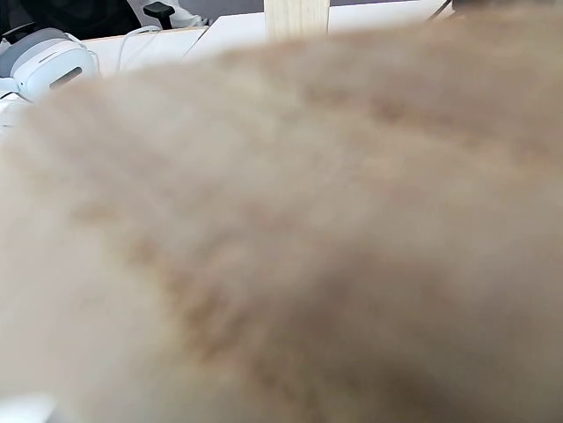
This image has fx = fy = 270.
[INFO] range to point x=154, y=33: 68.2 centimeters
